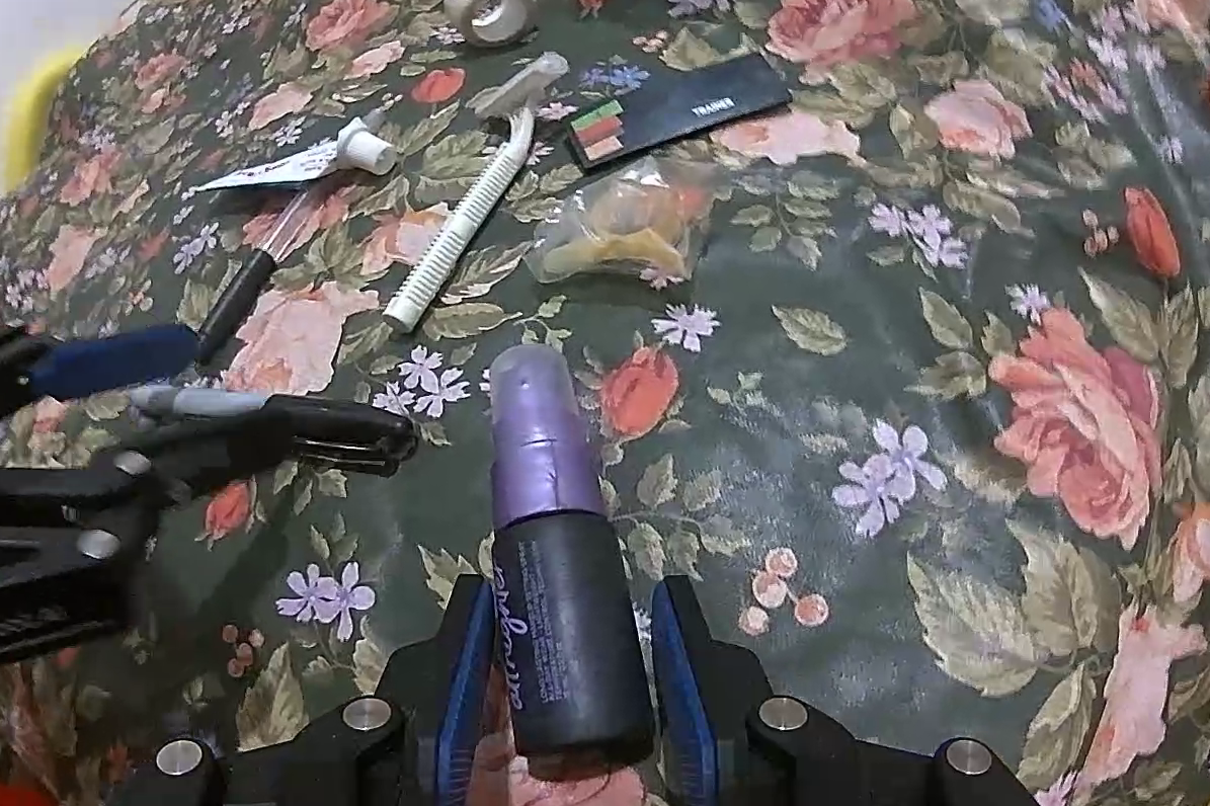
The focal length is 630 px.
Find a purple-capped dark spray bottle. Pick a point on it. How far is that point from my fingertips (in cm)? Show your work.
Where the fingertips would meet: at (568, 615), depth ≈ 12.9 cm
Purple-capped dark spray bottle: at (559, 574), depth ≈ 10.4 cm
Forward = object depth - fingertip depth = 10.4 - 12.9 = -2.5 cm
Right of the fingertips ≈ -0.2 cm
Down from the fingertips ≈ -1.4 cm
Distance = sqrt(forward^2 + right^2 + down^2) = sqrt((-2.5)^2 + (-0.2)^2 + (-1.4)^2) = 2.9 cm
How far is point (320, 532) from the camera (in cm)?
15.5
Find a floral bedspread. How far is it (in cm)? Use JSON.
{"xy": [1040, 230], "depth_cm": 13.0}
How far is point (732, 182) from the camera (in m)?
0.166
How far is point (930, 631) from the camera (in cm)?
10.6
